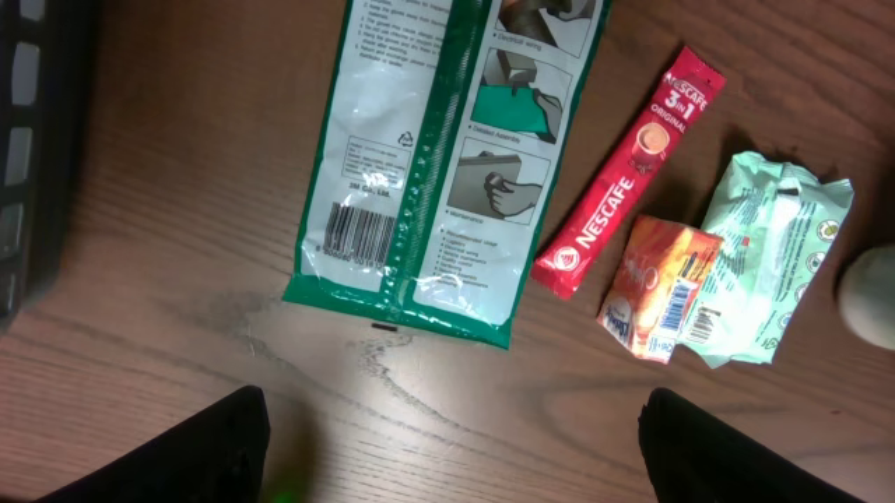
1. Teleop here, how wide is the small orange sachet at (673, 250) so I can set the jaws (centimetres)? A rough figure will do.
~5 cm
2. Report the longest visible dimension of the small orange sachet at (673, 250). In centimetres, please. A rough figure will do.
~7 cm
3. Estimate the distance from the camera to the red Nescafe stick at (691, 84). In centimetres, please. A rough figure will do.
~25 cm
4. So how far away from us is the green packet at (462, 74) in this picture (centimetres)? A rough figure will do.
~24 cm
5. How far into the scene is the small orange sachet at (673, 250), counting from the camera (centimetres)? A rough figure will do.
~23 cm
